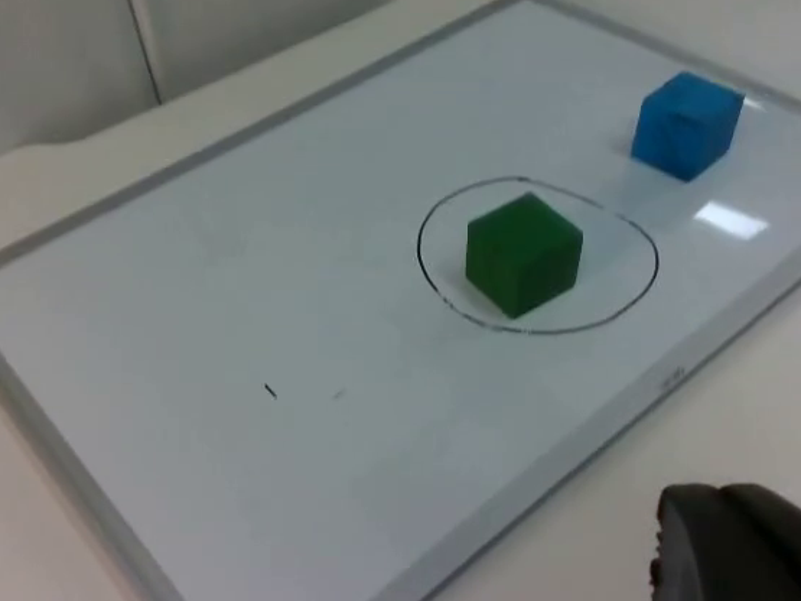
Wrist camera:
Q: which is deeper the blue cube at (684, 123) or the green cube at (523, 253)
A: The blue cube.
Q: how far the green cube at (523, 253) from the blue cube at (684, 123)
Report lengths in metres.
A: 0.178 m.
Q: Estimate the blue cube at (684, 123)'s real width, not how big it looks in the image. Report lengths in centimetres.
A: 7.0 cm.
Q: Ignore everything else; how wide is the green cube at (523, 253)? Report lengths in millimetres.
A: 73 mm.
